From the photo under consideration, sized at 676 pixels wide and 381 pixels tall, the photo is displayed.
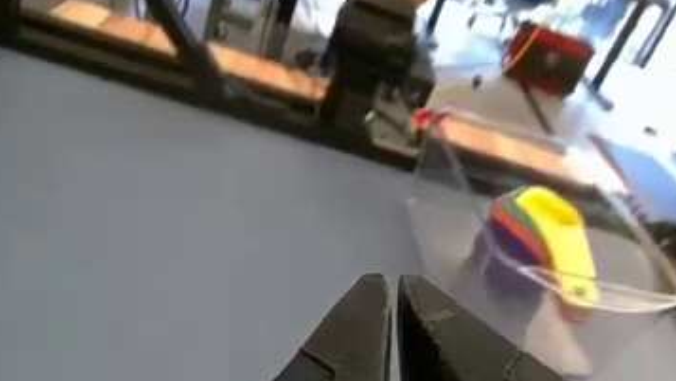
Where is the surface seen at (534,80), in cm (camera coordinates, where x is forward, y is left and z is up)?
(390.9, -125.2, 69.6)

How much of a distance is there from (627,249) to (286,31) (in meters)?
2.371

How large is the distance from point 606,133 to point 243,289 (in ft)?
12.581

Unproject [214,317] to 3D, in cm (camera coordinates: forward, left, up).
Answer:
(40.8, 8.1, -8.4)

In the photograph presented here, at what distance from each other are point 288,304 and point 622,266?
32.5 cm

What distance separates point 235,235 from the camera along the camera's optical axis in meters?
0.481

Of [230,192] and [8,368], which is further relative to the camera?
[230,192]

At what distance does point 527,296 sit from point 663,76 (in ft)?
14.362

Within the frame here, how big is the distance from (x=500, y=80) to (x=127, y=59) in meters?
3.595

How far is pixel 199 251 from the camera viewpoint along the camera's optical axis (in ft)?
1.489

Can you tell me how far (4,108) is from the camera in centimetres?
52.2

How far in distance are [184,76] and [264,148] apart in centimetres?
11.8

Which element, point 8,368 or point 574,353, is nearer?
point 8,368

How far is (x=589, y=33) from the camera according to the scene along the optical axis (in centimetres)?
407.2

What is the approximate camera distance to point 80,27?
25.72 inches

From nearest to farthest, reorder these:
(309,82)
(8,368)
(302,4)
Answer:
(8,368)
(309,82)
(302,4)

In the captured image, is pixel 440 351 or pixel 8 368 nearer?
pixel 440 351

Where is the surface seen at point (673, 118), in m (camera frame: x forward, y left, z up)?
(4.142, -2.279, 0.488)

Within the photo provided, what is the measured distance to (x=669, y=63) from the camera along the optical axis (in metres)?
4.124

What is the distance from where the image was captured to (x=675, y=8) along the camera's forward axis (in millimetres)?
3957

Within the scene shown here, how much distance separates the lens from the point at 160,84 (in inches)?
24.42

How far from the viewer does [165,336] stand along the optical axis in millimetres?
384

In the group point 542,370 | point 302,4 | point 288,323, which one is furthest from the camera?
point 302,4
